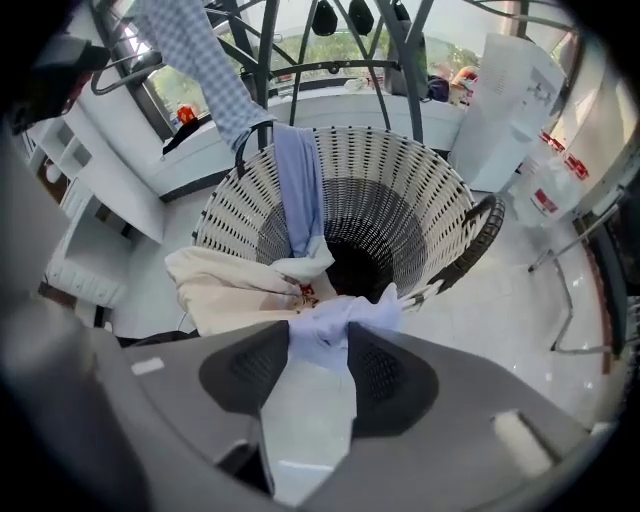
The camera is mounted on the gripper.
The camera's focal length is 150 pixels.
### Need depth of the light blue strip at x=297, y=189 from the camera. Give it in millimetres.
347

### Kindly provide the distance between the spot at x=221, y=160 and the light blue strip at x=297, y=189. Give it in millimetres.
868

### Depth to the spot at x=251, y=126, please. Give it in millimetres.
208

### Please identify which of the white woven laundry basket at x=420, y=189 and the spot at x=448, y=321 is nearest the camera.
white woven laundry basket at x=420, y=189

